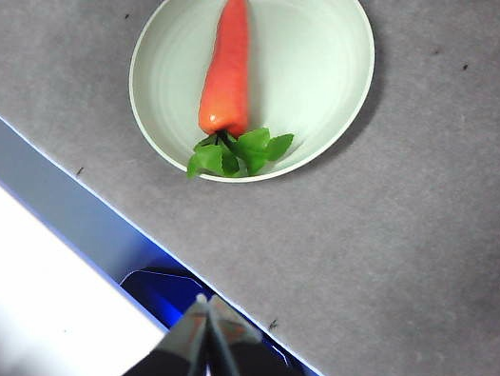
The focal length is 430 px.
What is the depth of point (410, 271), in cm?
31.2
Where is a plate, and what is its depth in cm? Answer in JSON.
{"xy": [312, 47], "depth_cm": 36.4}
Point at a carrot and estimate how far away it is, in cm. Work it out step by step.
Position in the image: (223, 105)
Endpoints: (208, 69), (246, 69)
Size in pixels = 246 - 208 = 38 px
Physical size ≈ 3.1 cm
Distance = focal length × physical size / size in pixels = 430 × 3.1 / 38 = 35.1 cm
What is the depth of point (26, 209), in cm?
39.7
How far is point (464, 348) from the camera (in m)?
0.294
